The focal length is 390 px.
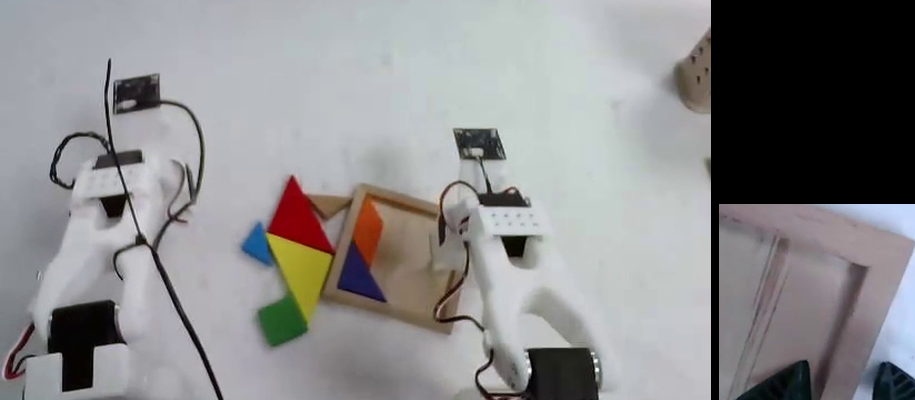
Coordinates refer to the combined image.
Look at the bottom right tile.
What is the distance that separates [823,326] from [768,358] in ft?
0.072

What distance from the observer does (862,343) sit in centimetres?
12.1

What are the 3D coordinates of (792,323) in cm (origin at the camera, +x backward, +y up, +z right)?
(-12.5, -0.7, -0.8)

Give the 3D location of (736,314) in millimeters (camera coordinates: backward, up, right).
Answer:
(-126, -4, -26)

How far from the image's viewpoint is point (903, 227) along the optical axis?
0.115m

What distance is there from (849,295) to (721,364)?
0.163ft

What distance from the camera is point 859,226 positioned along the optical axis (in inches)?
4.35

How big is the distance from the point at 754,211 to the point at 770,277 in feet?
0.068

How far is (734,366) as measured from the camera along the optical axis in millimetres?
132

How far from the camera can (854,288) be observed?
0.120m

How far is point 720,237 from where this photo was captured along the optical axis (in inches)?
4.68

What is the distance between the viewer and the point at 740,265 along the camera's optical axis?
121 millimetres

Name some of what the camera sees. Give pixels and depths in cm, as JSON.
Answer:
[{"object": "square wooden tray", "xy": [803, 213], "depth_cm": 11.1}]

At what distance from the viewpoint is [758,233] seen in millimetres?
117
